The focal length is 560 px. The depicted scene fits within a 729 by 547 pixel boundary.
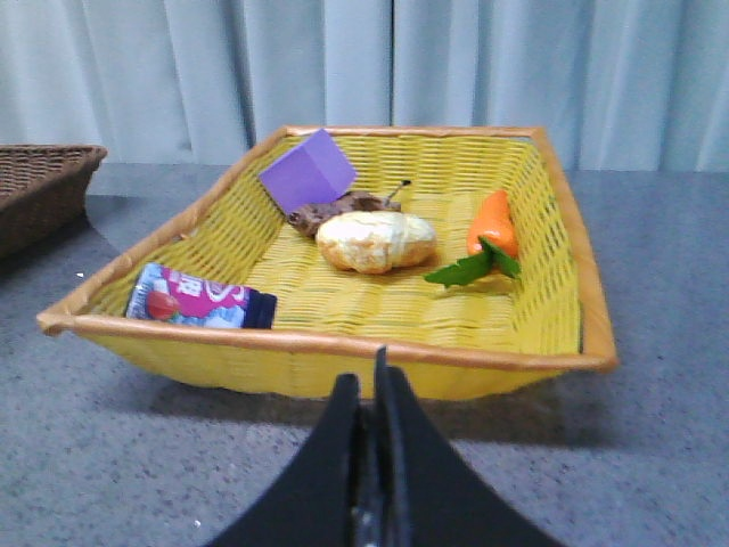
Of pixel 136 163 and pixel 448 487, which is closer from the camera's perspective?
pixel 448 487

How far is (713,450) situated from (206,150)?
0.678 meters

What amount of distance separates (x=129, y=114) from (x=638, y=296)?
67.5 cm

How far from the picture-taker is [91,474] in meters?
0.286

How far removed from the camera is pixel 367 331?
37.9cm

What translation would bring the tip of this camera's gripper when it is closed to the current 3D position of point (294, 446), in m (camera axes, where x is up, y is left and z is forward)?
(-0.067, 0.038, 0.182)

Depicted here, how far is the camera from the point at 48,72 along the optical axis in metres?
0.783

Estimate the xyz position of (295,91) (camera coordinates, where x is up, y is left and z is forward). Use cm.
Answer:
(22.0, 8.5, 73.5)

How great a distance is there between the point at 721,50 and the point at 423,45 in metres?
0.335

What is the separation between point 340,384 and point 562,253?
293 millimetres

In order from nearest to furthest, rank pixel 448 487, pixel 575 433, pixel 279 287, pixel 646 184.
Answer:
pixel 448 487, pixel 575 433, pixel 279 287, pixel 646 184

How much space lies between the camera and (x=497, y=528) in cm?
6.4

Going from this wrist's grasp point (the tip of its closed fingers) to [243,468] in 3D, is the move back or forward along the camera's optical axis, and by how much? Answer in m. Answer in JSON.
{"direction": "forward", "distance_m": 0.170}

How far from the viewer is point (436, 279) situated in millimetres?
413

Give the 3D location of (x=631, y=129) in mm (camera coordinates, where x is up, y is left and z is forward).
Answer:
(158, -327, 684)

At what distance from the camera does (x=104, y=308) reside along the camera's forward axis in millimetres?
331

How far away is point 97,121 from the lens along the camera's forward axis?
798mm

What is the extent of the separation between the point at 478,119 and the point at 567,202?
352 mm

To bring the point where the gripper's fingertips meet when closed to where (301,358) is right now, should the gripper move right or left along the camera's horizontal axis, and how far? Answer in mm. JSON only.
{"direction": "left", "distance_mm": 33}

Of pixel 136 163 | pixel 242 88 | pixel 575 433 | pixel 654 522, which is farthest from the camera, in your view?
pixel 136 163

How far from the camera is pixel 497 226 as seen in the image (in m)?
0.441

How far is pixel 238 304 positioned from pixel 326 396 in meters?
0.073

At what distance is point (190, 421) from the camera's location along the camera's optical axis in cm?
31.9

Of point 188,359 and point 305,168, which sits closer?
point 188,359

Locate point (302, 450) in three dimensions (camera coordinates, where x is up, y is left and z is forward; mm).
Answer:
(-28, 9, 84)

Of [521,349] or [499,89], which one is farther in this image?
[499,89]

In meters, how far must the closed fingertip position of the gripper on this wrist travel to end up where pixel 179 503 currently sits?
0.196
